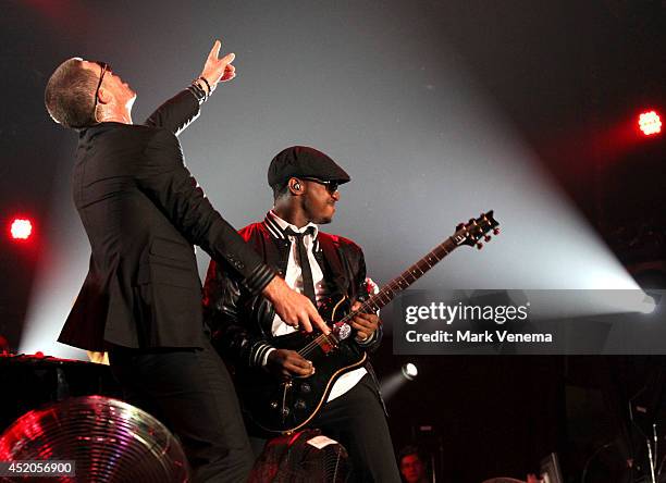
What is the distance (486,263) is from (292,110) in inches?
76.7

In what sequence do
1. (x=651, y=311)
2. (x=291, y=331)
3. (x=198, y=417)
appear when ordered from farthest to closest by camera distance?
(x=651, y=311), (x=291, y=331), (x=198, y=417)

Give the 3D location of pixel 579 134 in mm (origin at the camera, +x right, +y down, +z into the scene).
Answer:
(2020, -878, 6676)

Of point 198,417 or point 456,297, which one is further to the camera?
point 456,297

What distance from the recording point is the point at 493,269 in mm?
6426

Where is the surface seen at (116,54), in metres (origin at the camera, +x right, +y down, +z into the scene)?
(-1.68, -1.45, 6.35)

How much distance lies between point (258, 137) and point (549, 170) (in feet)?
7.66

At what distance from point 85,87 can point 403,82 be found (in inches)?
166

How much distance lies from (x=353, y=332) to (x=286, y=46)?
3629mm

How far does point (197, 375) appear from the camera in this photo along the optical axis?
2223 mm

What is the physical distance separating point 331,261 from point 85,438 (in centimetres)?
159

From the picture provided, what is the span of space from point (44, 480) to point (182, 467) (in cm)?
35

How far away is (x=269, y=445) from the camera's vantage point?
3203mm

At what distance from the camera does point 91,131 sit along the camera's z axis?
243cm

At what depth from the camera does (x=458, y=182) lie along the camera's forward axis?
6398 millimetres

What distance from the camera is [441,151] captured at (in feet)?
21.0

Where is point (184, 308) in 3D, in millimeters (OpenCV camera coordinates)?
(-415, 187, 2273)

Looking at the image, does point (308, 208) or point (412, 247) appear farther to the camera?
point (412, 247)

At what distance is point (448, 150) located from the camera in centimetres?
641

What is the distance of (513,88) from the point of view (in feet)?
21.6

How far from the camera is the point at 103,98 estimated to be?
98.4 inches

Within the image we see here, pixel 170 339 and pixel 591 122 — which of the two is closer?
pixel 170 339

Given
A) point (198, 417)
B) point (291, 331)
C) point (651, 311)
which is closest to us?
point (198, 417)
